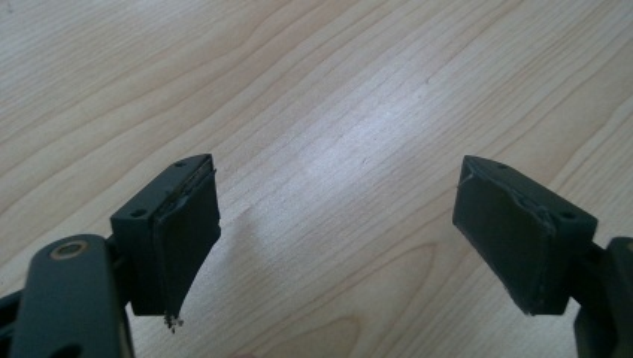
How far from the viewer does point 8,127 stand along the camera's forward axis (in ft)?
0.451

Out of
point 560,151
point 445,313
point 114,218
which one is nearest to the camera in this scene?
point 114,218

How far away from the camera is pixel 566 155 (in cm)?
13.9

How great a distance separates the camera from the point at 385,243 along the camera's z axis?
127 millimetres

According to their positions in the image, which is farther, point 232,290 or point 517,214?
point 232,290

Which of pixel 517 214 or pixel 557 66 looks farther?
pixel 557 66

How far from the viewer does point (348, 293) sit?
0.397 ft

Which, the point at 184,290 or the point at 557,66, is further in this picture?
the point at 557,66

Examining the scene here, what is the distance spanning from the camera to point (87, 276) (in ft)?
0.196

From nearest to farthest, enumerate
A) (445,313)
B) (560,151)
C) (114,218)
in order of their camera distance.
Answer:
1. (114,218)
2. (445,313)
3. (560,151)

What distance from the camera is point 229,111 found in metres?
0.142

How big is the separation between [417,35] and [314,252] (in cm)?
11.4

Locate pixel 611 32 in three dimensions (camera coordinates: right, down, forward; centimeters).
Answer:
(14.5, -7.3, 15.9)

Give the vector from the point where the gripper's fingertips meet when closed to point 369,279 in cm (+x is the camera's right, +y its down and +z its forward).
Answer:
(1.0, 3.6, 1.1)

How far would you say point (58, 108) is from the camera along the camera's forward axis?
141 mm

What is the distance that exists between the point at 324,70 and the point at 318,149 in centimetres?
3.9

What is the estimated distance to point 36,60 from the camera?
0.148 m

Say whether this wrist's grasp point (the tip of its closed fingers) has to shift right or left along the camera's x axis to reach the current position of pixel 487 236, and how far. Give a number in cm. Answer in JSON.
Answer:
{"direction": "right", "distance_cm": 3.7}

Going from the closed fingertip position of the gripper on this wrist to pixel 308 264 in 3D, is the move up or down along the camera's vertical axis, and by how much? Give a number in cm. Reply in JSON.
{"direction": "down", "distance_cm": 3.1}

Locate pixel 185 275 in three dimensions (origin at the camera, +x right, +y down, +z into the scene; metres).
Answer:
(-0.033, 0.024, 0.082)

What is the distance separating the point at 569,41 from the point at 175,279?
19.9 centimetres

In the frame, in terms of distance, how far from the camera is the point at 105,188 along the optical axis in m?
0.131

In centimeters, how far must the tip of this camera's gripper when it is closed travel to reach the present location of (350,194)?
2.1

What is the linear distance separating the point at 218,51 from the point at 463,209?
125 millimetres

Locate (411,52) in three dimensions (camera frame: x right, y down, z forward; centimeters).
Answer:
(4.5, -6.0, 15.3)

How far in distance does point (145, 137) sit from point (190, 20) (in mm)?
64
